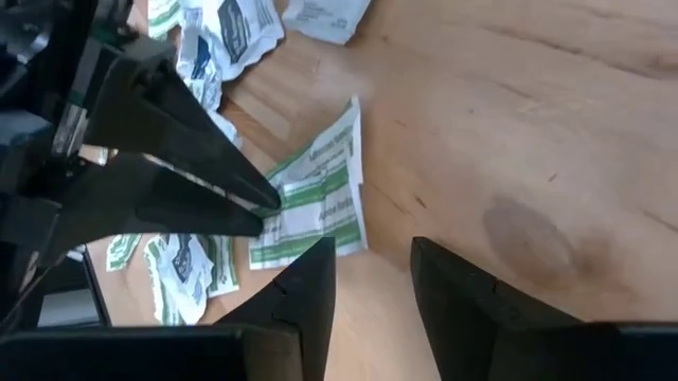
between the surface at [262, 140] and the surface at [173, 62] which is further from camera
Use a full sentence.
Comparing the surface at [262, 140] with the surface at [173, 62], the object at greater depth is the surface at [262, 140].
between the surface at [127, 311] and the surface at [345, 70] which is further from camera
Use a full sentence.
Comparing the surface at [127, 311] with the surface at [345, 70], the object at greater depth is the surface at [127, 311].
between the surface at [166, 184] and the surface at [399, 111] which is further from camera
Use a full sentence.
Comparing the surface at [166, 184] with the surface at [399, 111], the object at greater depth is the surface at [166, 184].
How far apart are the surface at [345, 70] and the surface at [166, 184] in real space, point to point? Round it. Reply in plain English.
Straight-line distance, the surface at [345, 70] to the surface at [166, 184]: 9 cm.
